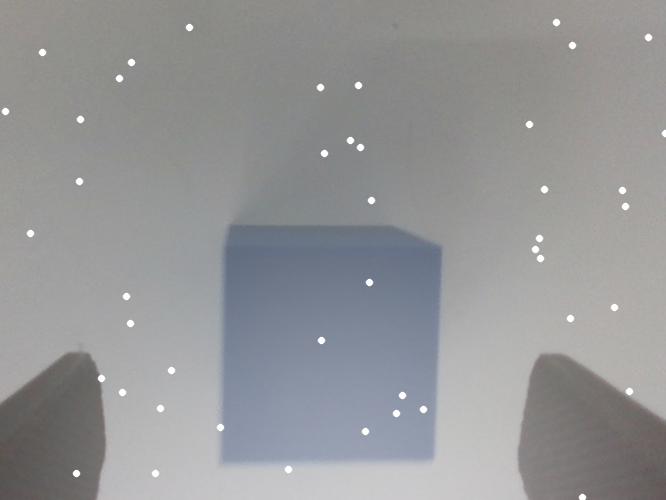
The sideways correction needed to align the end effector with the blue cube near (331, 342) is 0.7 centimetres right.
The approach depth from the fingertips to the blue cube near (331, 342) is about 3.2 centimetres.
